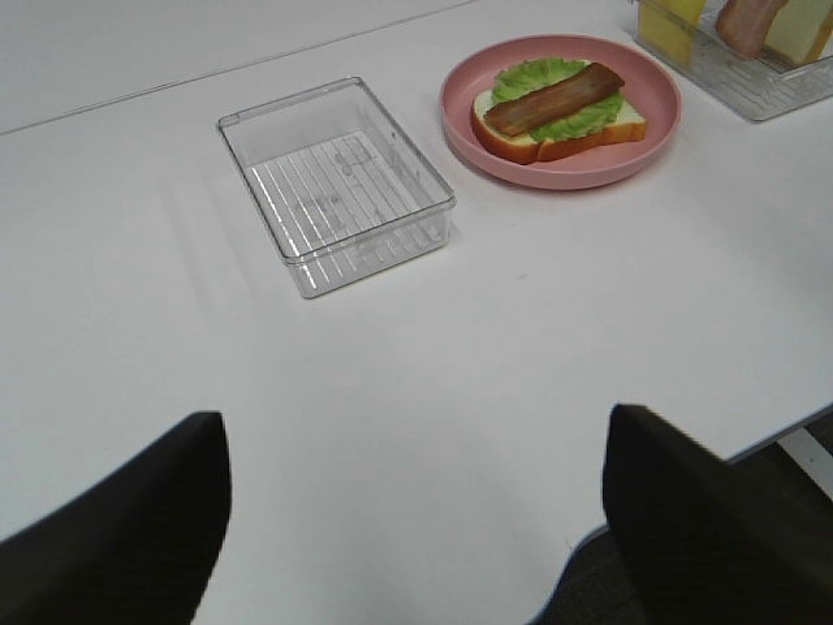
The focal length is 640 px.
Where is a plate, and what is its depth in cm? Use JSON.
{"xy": [652, 91], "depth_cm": 58.5}
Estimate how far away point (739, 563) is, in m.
0.077
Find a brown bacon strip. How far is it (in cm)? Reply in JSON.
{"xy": [513, 117], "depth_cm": 55.0}
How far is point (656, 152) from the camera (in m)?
0.521
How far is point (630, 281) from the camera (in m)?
0.467
